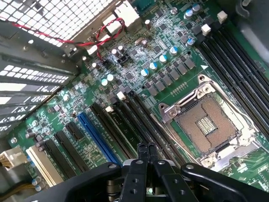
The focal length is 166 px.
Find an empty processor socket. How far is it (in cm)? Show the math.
Position in the image: (208, 126)
Edge pixels: (191, 104), (222, 145)
Size in the image = √((222 - 191)² + (145 - 104)²) = 51 px
Real size ≈ 5.8 cm
Depth = focal length × real size / size in the image = 166 × 5.8 / 51 = 18.9 cm
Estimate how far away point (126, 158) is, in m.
0.208
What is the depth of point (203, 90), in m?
0.185
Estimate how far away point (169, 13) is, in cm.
19.4
